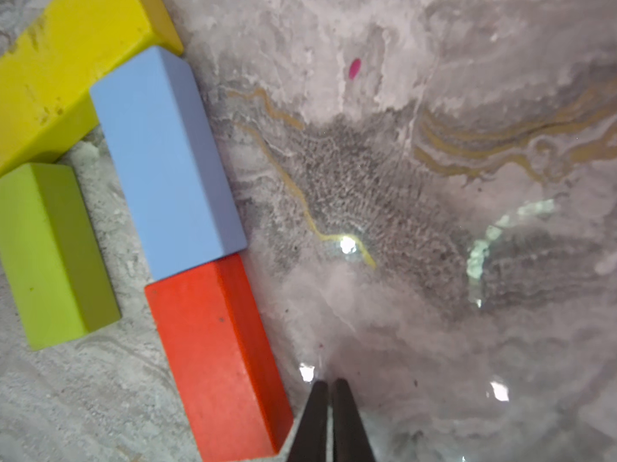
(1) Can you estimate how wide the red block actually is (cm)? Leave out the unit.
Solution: 3.2
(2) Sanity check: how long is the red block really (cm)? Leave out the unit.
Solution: 5.9
